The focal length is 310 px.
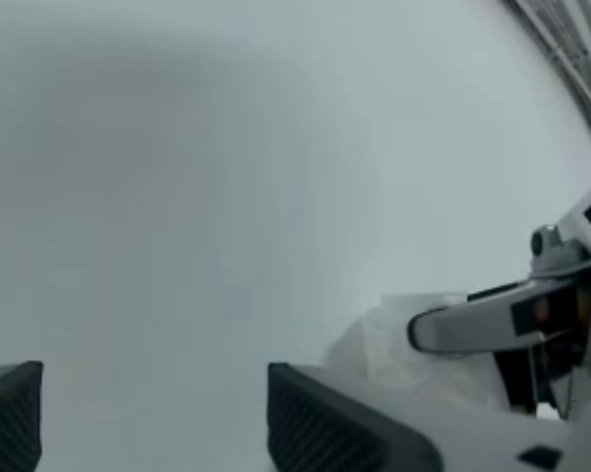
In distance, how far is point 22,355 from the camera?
11.1 cm

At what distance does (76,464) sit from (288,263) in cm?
17.4

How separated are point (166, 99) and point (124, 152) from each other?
1.97 inches

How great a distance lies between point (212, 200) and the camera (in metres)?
0.191

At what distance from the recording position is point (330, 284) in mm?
236

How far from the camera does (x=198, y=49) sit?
20.8 centimetres

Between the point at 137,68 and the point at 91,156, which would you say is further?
the point at 137,68

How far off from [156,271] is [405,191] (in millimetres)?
240

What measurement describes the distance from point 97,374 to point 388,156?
0.291m

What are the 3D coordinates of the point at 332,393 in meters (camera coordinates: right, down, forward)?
(0.010, 0.037, 0.076)

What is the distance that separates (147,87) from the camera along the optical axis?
0.582 ft

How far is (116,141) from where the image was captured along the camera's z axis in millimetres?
159

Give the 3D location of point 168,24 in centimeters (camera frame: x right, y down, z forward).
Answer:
(-8.3, -16.3, 19.8)

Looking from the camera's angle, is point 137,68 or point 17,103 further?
point 137,68

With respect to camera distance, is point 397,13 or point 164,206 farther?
point 397,13

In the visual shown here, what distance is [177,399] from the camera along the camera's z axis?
0.517 feet

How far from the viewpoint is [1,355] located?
0.104 m

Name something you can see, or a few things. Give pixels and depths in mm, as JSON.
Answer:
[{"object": "smooth wall", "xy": [112, 101], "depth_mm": 161}]
